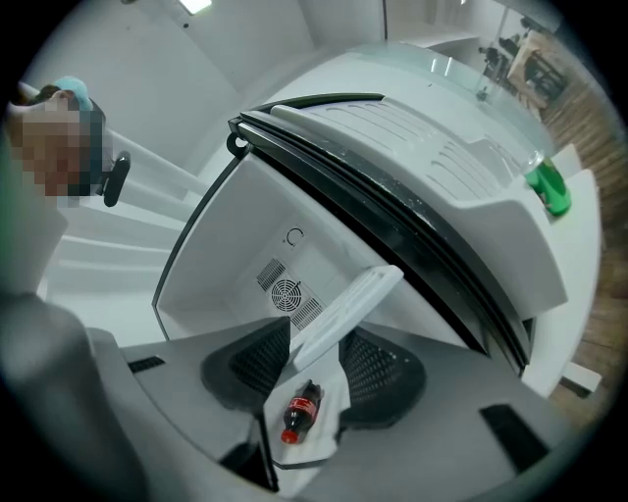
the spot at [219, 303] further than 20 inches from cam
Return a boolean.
False
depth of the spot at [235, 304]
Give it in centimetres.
40 centimetres or so.
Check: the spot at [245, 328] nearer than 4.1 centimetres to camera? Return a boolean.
False
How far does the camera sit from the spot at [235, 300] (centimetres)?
The depth is 40 centimetres.
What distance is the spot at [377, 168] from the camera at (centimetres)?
It's about 10 centimetres away.
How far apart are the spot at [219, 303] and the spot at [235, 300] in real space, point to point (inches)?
Around 2 inches, point to point.
